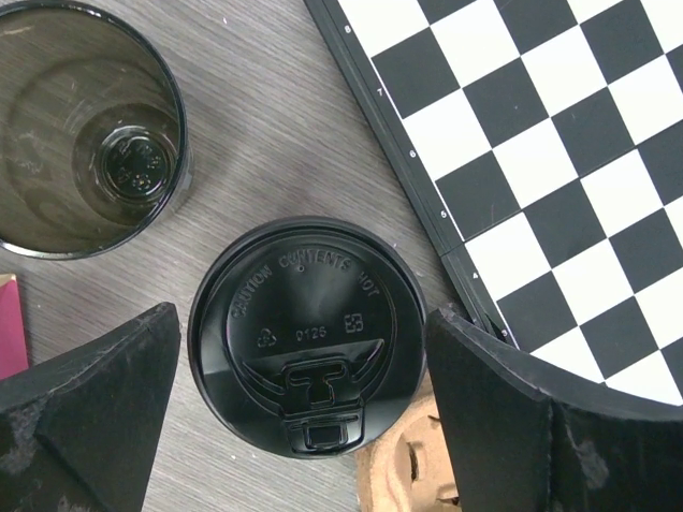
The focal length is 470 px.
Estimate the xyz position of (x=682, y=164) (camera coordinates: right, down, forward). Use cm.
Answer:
(18.5, -5.0, 26.5)

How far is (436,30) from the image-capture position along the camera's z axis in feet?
0.799

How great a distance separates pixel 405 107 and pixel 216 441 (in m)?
0.211

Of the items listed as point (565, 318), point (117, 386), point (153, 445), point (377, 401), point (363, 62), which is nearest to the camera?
point (117, 386)

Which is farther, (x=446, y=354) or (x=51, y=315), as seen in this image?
(x=51, y=315)

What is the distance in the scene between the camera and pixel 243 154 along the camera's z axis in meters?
0.253

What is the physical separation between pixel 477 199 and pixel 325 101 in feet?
0.320

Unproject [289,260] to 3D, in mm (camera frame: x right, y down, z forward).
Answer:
(-16, 1, 140)

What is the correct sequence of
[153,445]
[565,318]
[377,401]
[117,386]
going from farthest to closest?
[565,318] → [377,401] → [153,445] → [117,386]

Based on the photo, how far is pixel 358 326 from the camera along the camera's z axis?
0.469 ft

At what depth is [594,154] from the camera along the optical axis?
0.845 feet

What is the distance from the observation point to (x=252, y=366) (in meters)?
0.139

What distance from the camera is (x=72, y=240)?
0.175 metres

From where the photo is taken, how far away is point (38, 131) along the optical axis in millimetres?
197

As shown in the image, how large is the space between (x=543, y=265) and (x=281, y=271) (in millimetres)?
173

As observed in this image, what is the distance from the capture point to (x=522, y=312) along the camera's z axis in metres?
0.257

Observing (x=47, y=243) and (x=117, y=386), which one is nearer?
(x=117, y=386)

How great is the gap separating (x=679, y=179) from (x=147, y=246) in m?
0.293

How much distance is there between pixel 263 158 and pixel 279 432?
0.159 meters

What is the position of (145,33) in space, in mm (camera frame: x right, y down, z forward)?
(-105, -119, 243)

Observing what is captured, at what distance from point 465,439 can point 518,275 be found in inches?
6.31

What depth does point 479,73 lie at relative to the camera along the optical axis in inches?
9.74

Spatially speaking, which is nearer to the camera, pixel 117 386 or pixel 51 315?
pixel 117 386
